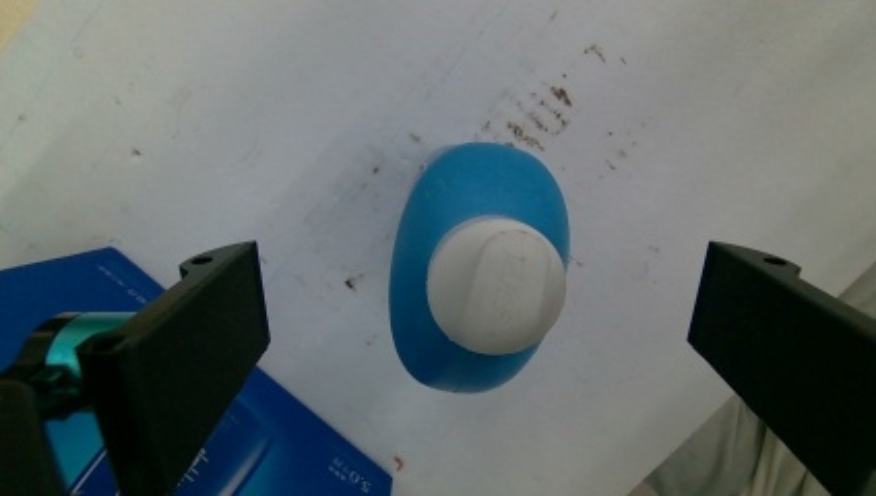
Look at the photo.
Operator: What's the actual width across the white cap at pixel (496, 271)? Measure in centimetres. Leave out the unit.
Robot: 3.1
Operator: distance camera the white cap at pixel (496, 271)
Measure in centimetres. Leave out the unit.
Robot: 9.6
